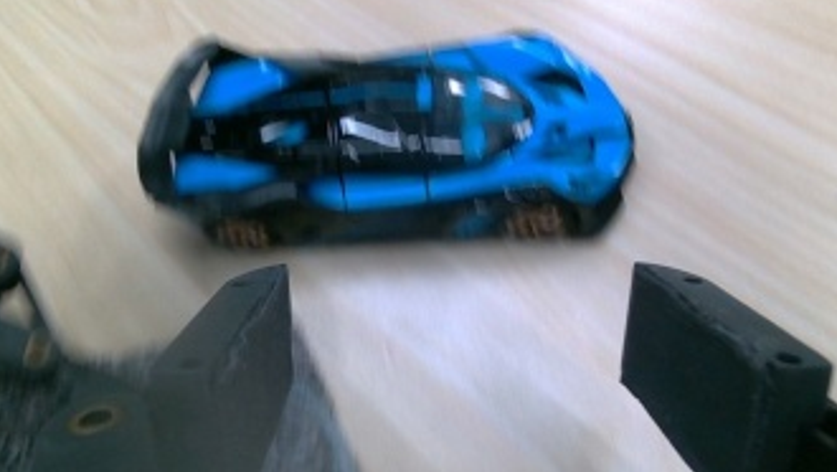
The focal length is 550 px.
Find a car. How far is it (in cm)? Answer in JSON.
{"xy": [460, 140], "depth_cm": 16.2}
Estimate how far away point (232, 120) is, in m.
0.177
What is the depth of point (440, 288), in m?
0.168
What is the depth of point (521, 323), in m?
0.159
